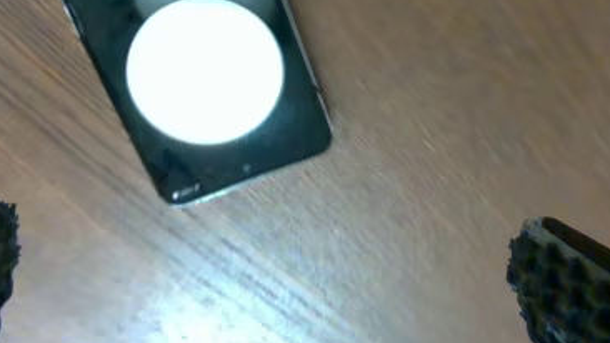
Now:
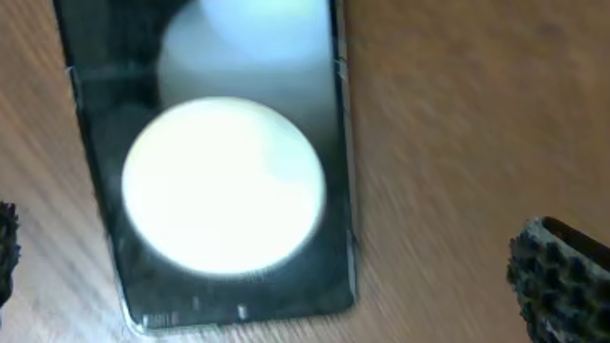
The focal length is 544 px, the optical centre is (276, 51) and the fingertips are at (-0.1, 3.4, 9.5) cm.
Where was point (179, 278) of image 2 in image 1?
[192, 154]
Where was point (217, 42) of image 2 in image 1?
out of view
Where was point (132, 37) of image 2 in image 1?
out of view
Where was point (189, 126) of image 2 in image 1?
[167, 25]
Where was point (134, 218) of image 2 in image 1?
[142, 110]
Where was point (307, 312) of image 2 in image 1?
[296, 157]
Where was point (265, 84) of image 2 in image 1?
out of view
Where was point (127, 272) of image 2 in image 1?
[151, 158]
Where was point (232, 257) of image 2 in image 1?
[227, 125]
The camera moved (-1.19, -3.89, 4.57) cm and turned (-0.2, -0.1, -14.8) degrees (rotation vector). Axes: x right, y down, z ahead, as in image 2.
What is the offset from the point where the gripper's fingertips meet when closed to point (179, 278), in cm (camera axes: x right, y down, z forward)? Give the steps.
Match in image 1: (192, 154)
Lens distortion: small
Without the rotation = (192, 154) rotated by (0.2, 0.1, 14.8) degrees = (170, 127)
Disparity in y = 127 - 278 = -151 px
Pixels from centre = 127 - 51 = 76 px
Depth = (focal length * move down - pixels from centre * move ahead) / disparity = (544 * (-3.89) - 76 * 4.57) / (-151) = (-2116.16 - 347.32) / (-151) = -2463.48 / (-151) = 16.3 cm
Right of the camera = (x - centre x) * depth / focal length = (179 - 276) * 16.3 / 544 = -2.9 cm
Down from the camera = (y - centre y) * depth / focal length = (278 - 51) * 16.3 / 544 = 6.8 cm
From the fingertips = (right, down, depth) - fingertips = (-2.9, 6.8, 16.3) - (-0.1, 3.4, 9.5) = (-2.8, 3.4, 6.8) cm
Between the fingers? no
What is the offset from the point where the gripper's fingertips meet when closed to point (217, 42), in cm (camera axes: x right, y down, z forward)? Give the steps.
Match in image 1: out of view, so can't triangulate
Depth: about 13.9 cm
Right of the camera = (x - centre x) * depth / focal length = (217 - 276) * 13.9 / 544 = -1.5 cm
Down from the camera = (y - centre y) * depth / focal length = (42 - 51) * 13.9 / 544 = -0.2 cm
From the fingertips = (right, down, depth) - fingertips = (-1.5, -0.2, 13.9) - (-0.1, 3.4, 9.5) = (-1.4, -3.6, 4.4) cm
Between the fingers? no
